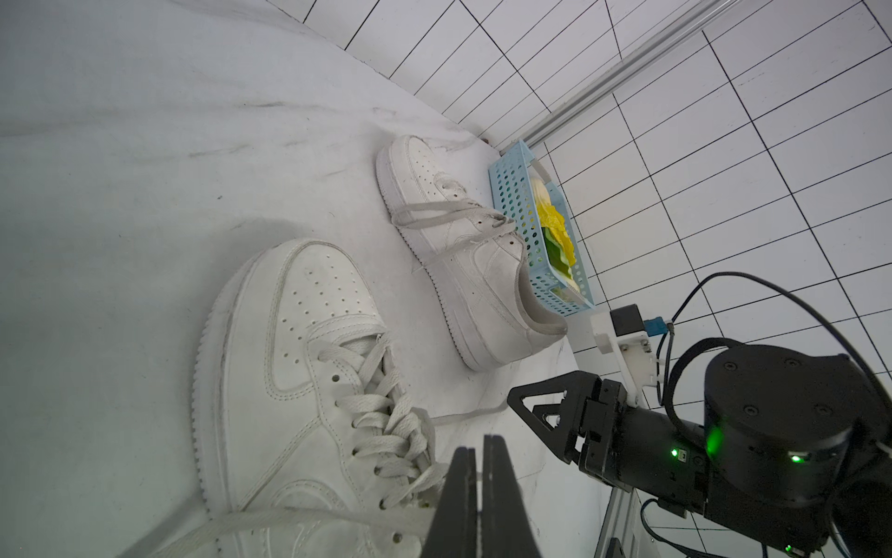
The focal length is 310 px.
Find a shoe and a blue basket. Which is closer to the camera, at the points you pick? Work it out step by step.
Shoe: at (462, 239), depth ~ 31.6 cm
Blue basket: at (509, 171), depth ~ 57.0 cm
Depths: 31.6 < 57.0
Closer to the camera: shoe
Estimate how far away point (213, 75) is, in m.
0.241
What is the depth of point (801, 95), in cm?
48.9
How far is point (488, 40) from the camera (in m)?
0.467
